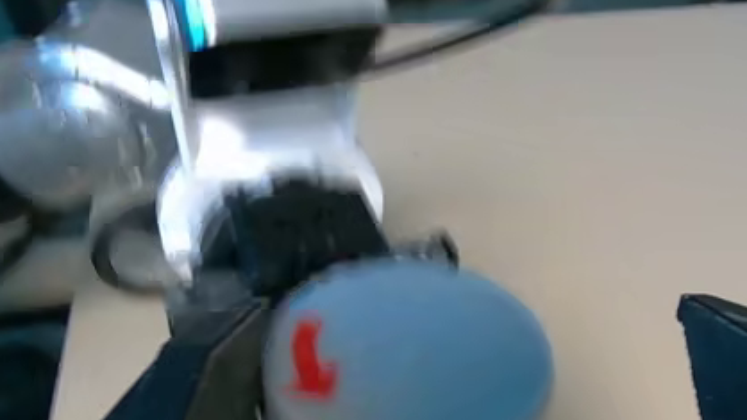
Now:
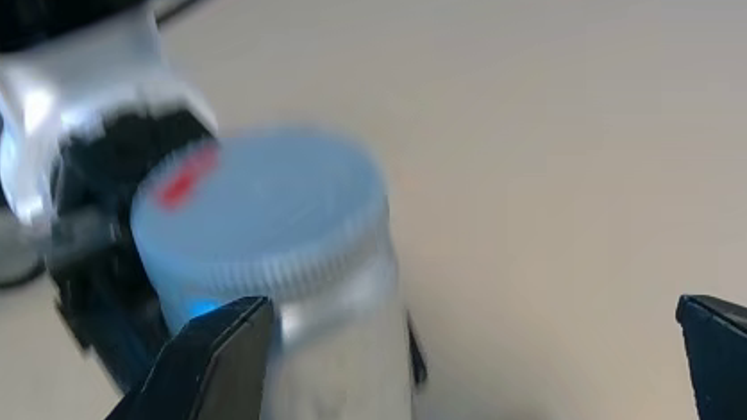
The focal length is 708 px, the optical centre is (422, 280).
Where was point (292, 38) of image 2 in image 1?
[497, 84]
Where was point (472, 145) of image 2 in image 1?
[648, 251]
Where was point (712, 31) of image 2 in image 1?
out of view
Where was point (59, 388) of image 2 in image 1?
hidden
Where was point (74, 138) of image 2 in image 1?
[240, 190]
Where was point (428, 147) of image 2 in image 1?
[600, 239]
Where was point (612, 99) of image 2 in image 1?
out of view
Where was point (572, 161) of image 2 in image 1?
out of view
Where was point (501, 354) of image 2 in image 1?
out of view
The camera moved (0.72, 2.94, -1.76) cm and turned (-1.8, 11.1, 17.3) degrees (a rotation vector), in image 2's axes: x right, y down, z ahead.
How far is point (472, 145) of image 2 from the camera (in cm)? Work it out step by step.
Match in image 1: (648, 251)
Lens distortion: small
Without the rotation = (648, 251) rotated by (1.8, -11.1, -17.3) degrees = (485, 187)
Shift in y = 187 - 145 = 42 px
Pixels from centre = 187 - 280 = -93 px
Depth = (focal length * move down - pixels from centre * move ahead) / shift = (708 * 2.94 - (-93) * (-1.76)) / 42 = (2081.52 - 163.68) / 42 = 1917.84 / 42 = 45.7 cm
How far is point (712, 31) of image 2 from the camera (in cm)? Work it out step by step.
Match in image 1: out of view, so can't triangulate
Estimated depth ≈ 53.5 cm
